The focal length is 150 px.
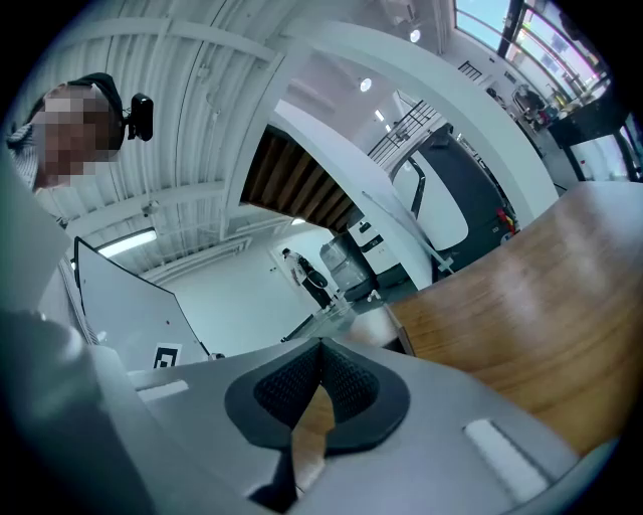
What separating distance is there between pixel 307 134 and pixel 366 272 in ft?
6.102

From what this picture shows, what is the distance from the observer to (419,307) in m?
0.401

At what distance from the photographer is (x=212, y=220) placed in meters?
2.284

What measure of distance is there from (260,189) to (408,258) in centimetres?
227.5

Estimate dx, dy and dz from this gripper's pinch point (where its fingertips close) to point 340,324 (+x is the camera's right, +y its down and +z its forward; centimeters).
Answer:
(25.2, 82.8, 190.9)

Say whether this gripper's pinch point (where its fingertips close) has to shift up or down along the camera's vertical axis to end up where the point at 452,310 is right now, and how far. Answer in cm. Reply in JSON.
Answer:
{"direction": "down", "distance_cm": 6.3}

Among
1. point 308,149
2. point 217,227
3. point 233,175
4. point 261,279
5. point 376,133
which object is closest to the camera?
point 308,149

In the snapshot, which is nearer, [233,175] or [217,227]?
[233,175]

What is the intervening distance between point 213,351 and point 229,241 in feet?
6.840

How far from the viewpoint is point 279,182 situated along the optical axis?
216.1 cm

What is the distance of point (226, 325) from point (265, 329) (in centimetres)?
75.4

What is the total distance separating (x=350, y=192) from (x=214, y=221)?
2461 millimetres

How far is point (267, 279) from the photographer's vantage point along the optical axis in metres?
3.296

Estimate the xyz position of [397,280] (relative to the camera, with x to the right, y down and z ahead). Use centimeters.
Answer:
(92.5, 23.8, 176.3)

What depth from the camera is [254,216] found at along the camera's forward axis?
2.869m

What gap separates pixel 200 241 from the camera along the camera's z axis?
246.5 cm

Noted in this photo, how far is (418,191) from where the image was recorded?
1019 mm

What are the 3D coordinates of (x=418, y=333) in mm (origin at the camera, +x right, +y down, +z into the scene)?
(231, 175, 311)

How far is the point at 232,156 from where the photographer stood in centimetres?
143.8

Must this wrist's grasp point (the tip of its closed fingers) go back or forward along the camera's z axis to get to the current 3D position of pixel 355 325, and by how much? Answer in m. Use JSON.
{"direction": "forward", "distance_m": 0.512}

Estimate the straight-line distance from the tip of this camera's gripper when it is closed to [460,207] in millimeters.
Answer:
1300

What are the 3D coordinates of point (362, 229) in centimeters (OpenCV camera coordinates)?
(49.3, -38.5, 183.5)

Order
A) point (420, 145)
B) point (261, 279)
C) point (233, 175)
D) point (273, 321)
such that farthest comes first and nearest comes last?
point (261, 279) > point (273, 321) > point (233, 175) > point (420, 145)

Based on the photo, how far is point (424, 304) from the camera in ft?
1.298

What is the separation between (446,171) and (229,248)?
347.7cm

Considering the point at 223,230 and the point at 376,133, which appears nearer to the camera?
the point at 223,230
